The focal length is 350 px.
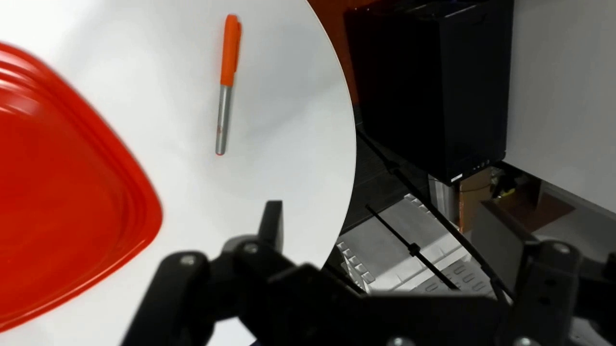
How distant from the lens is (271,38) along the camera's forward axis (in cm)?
35.2

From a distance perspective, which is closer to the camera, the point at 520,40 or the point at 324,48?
the point at 324,48

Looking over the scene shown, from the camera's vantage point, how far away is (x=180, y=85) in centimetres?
33.5

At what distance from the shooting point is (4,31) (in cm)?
27.0

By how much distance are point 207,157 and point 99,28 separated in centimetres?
14.7

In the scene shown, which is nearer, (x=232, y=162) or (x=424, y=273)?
(x=232, y=162)

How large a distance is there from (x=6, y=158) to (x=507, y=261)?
0.356 metres

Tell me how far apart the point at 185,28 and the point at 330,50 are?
0.149m

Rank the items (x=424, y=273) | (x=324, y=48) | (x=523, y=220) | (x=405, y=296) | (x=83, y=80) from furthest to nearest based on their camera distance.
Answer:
1. (x=523, y=220)
2. (x=424, y=273)
3. (x=324, y=48)
4. (x=83, y=80)
5. (x=405, y=296)

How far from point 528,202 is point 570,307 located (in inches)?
77.47

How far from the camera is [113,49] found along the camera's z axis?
0.302 meters

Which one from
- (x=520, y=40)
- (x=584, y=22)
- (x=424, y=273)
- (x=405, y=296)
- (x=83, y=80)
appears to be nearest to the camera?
(x=405, y=296)

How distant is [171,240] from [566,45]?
92.2 cm

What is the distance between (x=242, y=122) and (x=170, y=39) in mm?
103

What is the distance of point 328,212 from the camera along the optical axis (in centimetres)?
47.2

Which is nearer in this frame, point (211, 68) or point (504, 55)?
point (211, 68)

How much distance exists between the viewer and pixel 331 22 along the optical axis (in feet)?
3.852

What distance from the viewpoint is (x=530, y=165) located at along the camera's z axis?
103.2 centimetres

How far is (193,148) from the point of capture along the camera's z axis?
1.197 feet

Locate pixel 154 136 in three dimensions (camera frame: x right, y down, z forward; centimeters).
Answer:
(-15.2, -3.6, 34.4)

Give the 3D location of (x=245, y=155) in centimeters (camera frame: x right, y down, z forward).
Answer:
(-7.2, -2.0, 39.3)

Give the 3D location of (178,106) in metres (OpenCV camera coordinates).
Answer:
(-0.128, -0.065, 0.342)

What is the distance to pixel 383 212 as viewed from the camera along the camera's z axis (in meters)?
1.568
